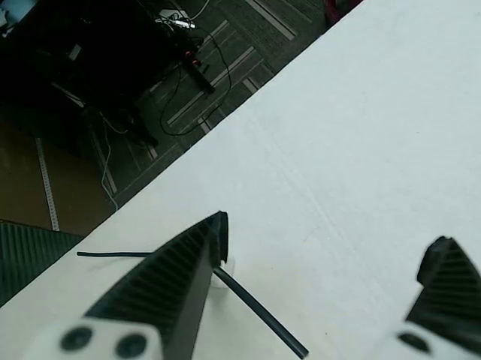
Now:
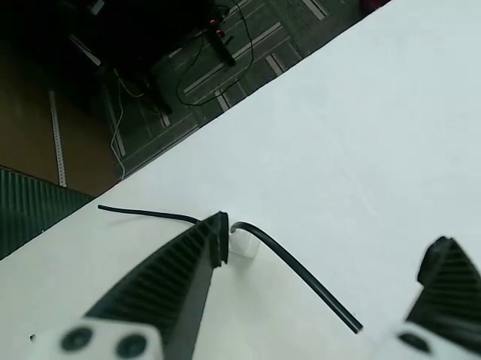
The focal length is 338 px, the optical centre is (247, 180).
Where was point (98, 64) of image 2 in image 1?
[82, 106]
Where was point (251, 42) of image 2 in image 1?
[227, 68]
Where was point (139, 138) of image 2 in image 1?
[129, 173]
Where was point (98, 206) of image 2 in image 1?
[77, 253]
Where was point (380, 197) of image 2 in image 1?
[339, 216]
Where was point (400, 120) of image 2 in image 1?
[350, 140]
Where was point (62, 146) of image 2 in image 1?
[52, 191]
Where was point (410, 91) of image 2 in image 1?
[356, 112]
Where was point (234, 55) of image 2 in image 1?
[212, 83]
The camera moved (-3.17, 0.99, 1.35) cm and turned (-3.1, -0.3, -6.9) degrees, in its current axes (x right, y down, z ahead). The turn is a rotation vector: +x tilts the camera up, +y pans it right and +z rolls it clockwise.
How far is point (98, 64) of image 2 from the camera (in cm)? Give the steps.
Same point in image 1: (82, 106)
Lens distortion: small
Without the rotation = (82, 106) rotated by (3.1, 0.3, 6.9) degrees = (93, 67)
Parallax in x = 93 - 98 = -5 px, too small to triangulate
Estimated depth ~ 170.0 cm
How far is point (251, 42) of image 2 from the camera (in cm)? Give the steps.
Same point in image 1: (227, 68)
Lens distortion: small
Without the rotation = (227, 68) rotated by (3.1, 0.3, 6.9) degrees = (243, 46)
Parallax in x = 243 - 251 = -8 px, too small to triangulate
Estimated depth ~ 142.5 cm
